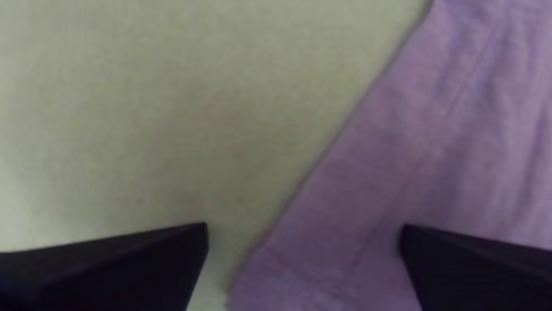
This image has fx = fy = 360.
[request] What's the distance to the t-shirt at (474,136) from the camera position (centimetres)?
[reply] Approximately 10.7 centimetres
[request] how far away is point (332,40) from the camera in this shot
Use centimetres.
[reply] Approximately 11.5 centimetres
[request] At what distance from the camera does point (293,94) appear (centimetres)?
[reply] Approximately 11.5 centimetres
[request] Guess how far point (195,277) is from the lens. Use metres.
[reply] Approximately 0.104 metres
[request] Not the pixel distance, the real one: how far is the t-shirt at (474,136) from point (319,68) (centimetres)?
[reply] Approximately 5.7 centimetres
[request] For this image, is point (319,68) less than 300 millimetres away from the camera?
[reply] Yes
